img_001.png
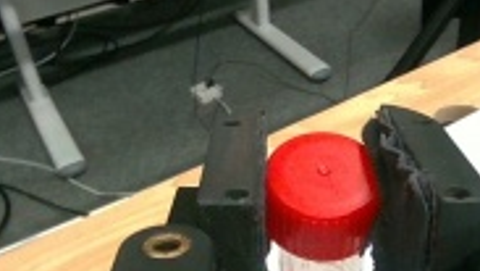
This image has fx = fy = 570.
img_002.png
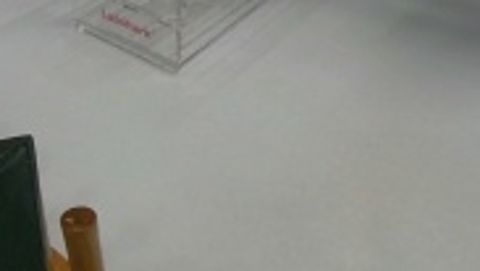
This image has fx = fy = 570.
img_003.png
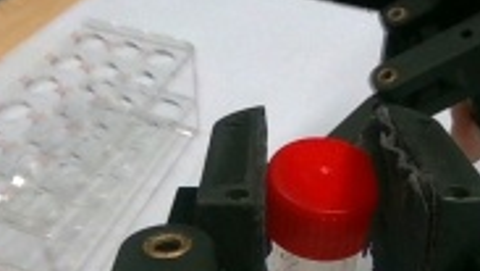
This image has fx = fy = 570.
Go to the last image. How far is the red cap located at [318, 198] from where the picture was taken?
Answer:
0.09 m
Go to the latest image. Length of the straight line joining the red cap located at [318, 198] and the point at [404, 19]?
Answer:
0.10 m
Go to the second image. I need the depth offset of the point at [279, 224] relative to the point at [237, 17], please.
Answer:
-0.13 m
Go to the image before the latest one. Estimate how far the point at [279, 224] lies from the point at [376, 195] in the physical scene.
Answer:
0.05 m
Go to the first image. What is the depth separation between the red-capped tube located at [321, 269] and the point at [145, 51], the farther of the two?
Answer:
1.82 m
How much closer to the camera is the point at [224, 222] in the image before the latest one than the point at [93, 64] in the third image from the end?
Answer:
1.61 m
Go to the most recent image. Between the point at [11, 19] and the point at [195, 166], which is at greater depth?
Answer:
The point at [11, 19]
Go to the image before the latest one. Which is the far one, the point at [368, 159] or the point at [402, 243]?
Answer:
The point at [368, 159]
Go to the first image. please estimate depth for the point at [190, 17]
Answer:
2.09 m
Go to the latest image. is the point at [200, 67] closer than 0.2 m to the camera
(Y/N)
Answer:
N
